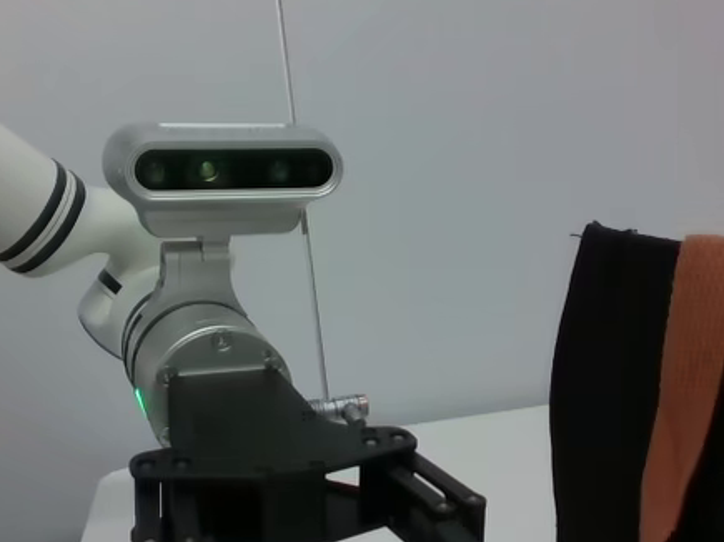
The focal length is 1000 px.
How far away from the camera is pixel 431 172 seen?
2.743 feet

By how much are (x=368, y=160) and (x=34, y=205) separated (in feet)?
1.257

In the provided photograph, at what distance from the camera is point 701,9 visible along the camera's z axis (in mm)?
861

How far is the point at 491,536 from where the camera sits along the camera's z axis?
0.633 metres

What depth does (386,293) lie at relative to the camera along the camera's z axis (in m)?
0.843

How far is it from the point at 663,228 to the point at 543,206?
0.356 feet

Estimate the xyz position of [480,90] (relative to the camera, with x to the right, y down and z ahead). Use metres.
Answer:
(0.097, -0.149, 0.834)

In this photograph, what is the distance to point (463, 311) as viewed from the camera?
858 millimetres

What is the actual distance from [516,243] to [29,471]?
44.7 cm

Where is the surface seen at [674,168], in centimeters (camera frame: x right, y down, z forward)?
(26.5, -8.7, 87.6)

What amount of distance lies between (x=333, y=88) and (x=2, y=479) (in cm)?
41.9

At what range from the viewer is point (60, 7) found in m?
0.765

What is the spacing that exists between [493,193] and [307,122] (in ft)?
0.551

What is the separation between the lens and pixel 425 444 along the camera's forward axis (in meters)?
0.814

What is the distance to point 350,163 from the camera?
82.2 centimetres

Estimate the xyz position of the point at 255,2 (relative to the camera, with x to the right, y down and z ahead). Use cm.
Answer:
(-8.4, -21.2, 79.1)

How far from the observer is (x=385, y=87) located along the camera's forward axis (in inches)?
32.23

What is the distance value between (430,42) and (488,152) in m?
0.102
